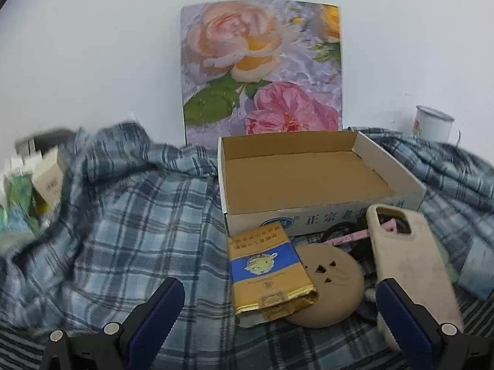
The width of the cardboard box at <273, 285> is fifty-one millimetres.
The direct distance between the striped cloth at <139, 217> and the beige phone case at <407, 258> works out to two hundred seventy-nine millimetres.
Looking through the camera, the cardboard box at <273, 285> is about one hundred fifty millimetres away.
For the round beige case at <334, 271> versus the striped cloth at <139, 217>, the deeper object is the striped cloth.
